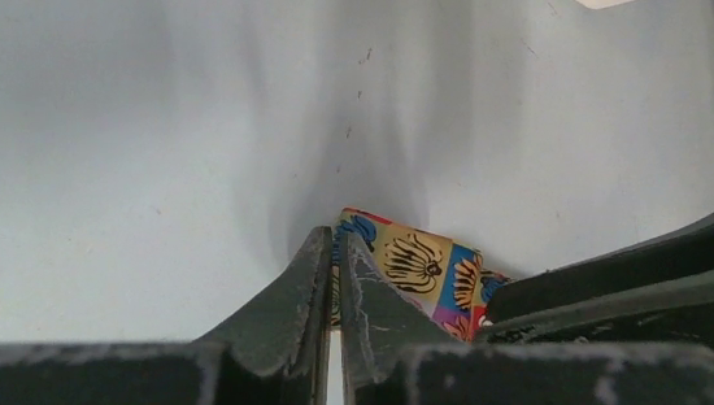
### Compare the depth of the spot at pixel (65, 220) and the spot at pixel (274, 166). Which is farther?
spot at pixel (274, 166)

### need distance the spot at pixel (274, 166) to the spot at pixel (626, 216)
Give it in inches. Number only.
9

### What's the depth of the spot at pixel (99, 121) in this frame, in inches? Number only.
6

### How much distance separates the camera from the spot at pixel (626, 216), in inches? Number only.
12

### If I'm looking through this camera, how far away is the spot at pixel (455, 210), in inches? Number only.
9

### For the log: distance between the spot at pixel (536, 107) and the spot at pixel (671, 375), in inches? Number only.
10

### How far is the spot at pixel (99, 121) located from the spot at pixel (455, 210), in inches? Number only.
6

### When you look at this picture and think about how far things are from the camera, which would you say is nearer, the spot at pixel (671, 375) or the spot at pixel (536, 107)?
spot at pixel (671, 375)

